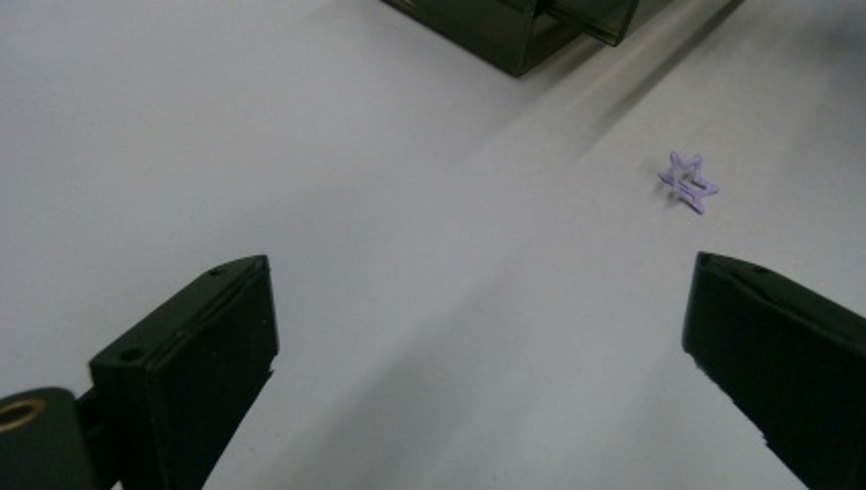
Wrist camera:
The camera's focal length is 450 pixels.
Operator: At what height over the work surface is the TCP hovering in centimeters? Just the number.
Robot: 4.9
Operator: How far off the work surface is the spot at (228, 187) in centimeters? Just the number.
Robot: 0.0
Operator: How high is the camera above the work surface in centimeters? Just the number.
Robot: 14.7
